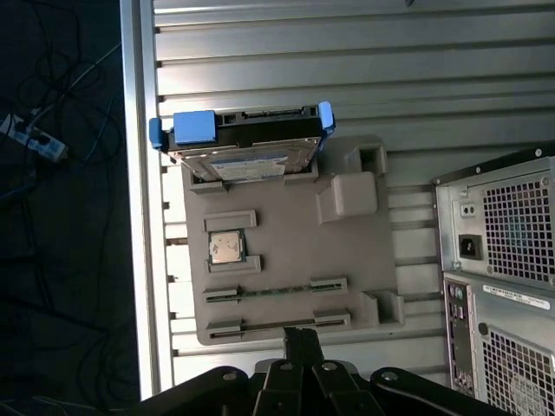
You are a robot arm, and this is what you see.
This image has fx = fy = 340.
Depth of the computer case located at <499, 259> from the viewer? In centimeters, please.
29.3 cm
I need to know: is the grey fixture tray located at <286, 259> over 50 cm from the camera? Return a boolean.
false
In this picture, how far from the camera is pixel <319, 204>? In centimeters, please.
36.8 cm
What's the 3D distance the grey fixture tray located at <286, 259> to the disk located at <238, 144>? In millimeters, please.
176 mm
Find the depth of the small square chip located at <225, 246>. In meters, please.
0.356 m
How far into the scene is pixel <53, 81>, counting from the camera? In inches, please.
46.4 in
